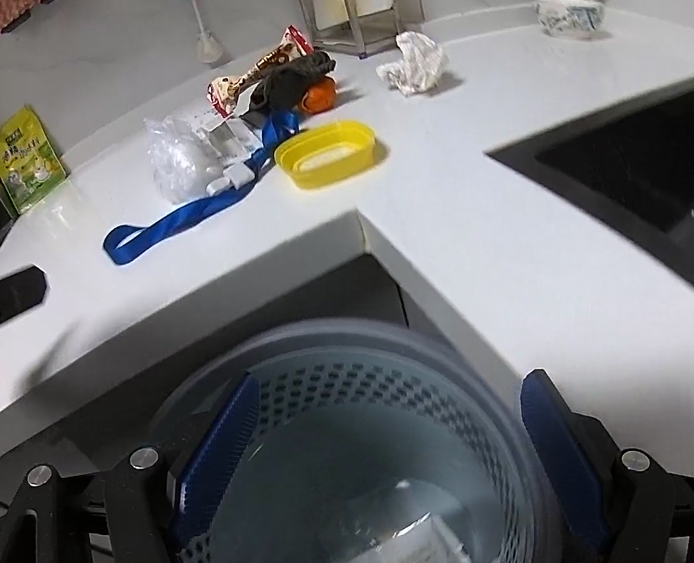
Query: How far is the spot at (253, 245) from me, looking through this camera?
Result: I'd say 243 mm.
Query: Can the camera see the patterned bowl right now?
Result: yes
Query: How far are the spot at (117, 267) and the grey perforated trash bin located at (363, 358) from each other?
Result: About 203 mm, straight-line.
